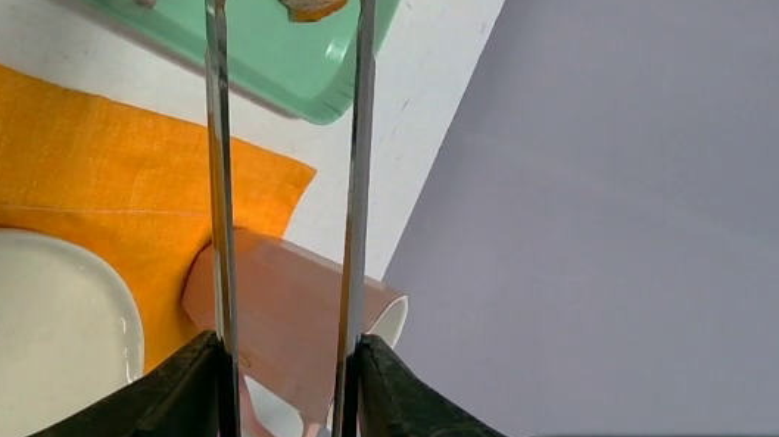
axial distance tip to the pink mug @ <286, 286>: 108 mm
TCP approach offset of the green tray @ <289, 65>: 214 mm
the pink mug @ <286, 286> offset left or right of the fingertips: Left by 8 mm
